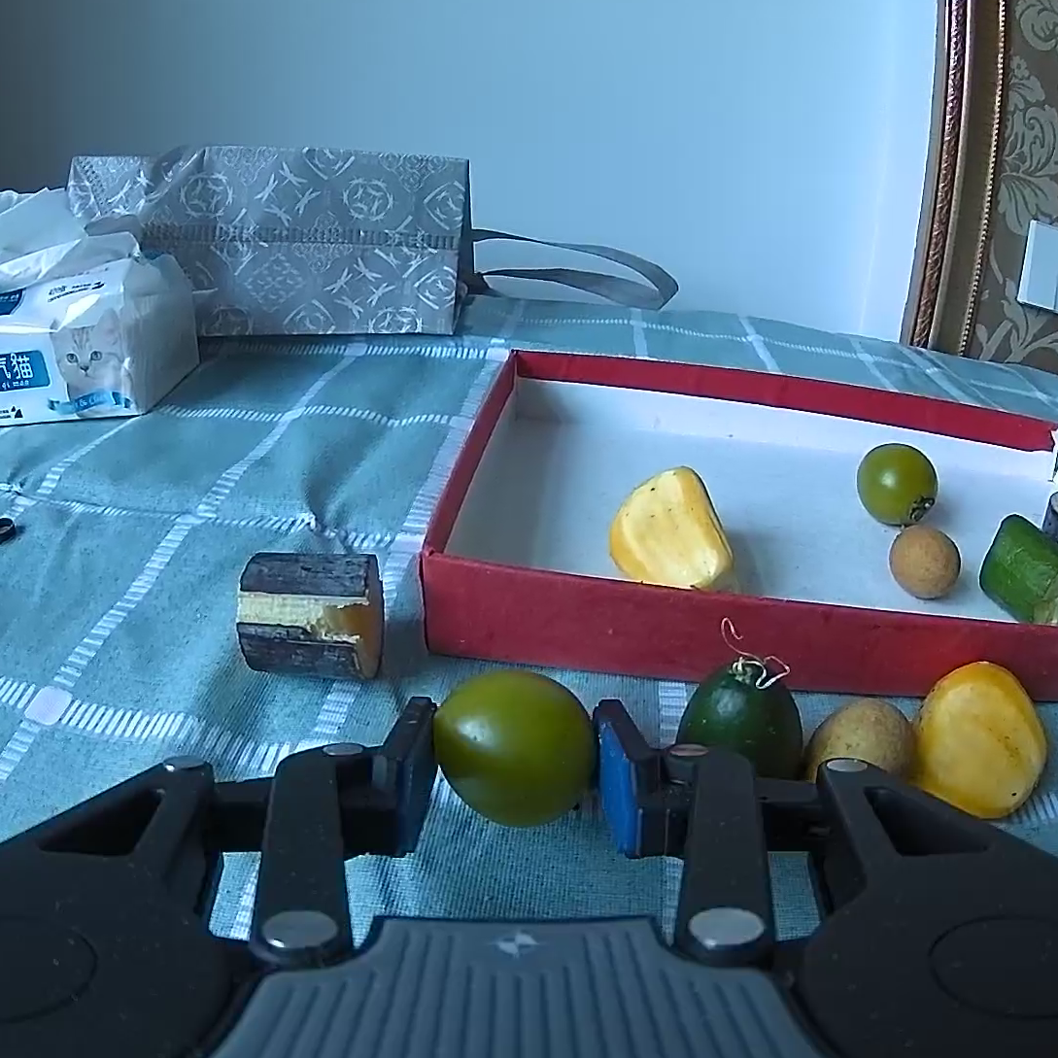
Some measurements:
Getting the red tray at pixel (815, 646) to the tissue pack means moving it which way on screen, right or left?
left

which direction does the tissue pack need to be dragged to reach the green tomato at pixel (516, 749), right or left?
right

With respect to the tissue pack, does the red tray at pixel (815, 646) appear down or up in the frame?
down

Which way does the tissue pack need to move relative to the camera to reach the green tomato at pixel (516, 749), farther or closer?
closer

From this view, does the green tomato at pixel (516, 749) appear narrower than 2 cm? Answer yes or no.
no

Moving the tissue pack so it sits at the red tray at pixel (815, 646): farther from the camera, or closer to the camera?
closer

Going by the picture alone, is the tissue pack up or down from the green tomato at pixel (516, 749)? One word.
up

